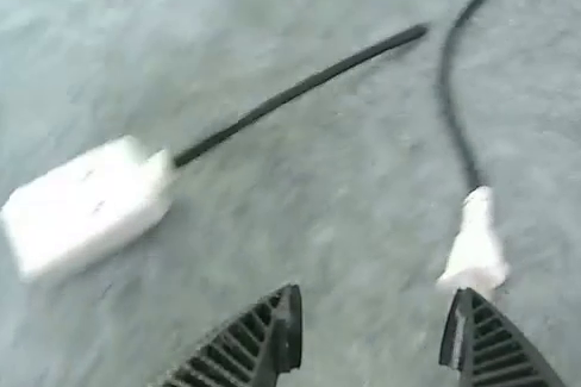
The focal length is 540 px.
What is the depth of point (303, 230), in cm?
21.5
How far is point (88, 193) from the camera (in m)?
0.195
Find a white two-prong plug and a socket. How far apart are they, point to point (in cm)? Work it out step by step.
White two-prong plug: pixel (475, 247), depth ~ 19.7 cm
Socket: pixel (85, 206), depth ~ 19.3 cm
Difference across the image ~ 14.2 cm
Depth difference = 19.7 - 19.3 = 0.4 cm
Straight-line distance = sqrt(difference across the image**2 + depth difference**2) = sqrt(14.2**2 + 0.4**2) = 14.2 cm
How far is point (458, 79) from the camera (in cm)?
24.6
